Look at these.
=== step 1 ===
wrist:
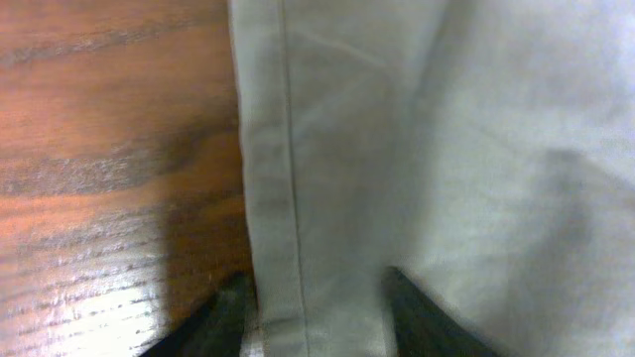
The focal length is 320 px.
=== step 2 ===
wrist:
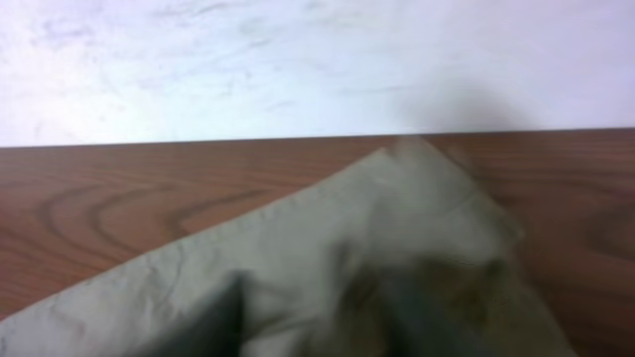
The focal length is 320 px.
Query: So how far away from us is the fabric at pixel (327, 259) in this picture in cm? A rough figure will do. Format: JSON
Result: {"answer_cm": 23}
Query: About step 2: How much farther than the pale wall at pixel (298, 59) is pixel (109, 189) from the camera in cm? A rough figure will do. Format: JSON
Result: {"answer_cm": 12}
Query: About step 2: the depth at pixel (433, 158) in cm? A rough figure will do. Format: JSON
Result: {"answer_cm": 26}
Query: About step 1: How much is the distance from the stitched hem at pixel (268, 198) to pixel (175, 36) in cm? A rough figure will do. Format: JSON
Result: {"answer_cm": 5}
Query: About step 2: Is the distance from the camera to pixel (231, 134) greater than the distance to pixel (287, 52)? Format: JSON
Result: {"answer": true}
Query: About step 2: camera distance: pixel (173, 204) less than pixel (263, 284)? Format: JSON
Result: {"answer": false}
